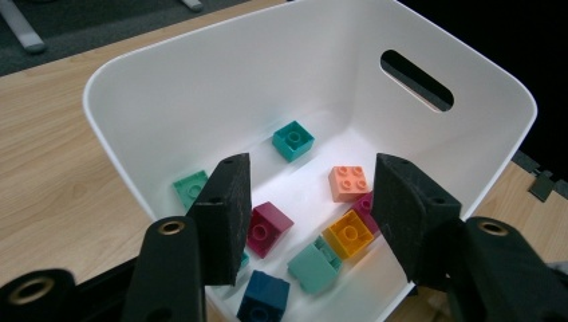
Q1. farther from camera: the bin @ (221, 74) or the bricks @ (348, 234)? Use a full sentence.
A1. As for the bin @ (221, 74) and the bricks @ (348, 234), the farther away is the bricks.

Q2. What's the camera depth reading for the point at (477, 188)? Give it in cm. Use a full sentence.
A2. From the lens, the point at (477, 188) is about 16 cm away.

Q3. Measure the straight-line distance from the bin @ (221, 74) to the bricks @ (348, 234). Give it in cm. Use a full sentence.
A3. Between the bin @ (221, 74) and the bricks @ (348, 234), the distance is 17 cm.

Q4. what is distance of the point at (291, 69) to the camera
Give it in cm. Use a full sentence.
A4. Along the camera's viewing axis, the point at (291, 69) is 28 cm out.

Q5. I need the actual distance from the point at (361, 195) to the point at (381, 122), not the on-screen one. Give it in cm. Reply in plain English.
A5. Straight-line distance, the point at (361, 195) to the point at (381, 122): 9 cm.

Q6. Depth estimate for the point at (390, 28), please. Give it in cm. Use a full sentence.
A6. The camera's distance to the point at (390, 28) comes out to 27 cm.

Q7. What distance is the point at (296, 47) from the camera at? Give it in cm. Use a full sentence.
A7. In camera coordinates, the point at (296, 47) has a depth of 26 cm.

